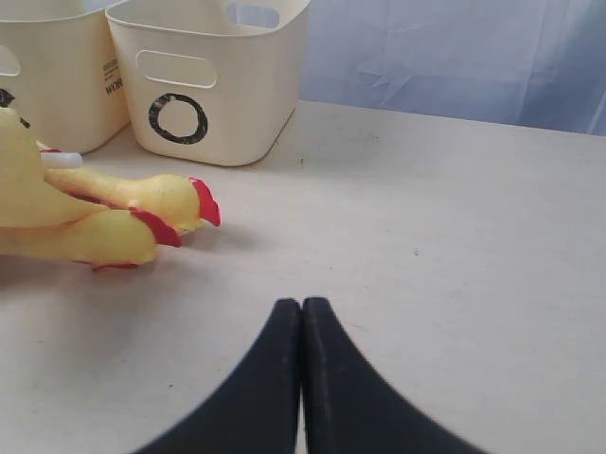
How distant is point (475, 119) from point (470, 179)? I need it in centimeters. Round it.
29 cm
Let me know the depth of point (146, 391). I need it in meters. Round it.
0.29 m
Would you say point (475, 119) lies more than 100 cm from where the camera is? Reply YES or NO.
NO
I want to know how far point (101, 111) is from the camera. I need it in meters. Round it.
0.51 m
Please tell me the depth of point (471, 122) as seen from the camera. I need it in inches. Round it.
26 in
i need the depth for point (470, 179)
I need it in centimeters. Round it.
53 cm
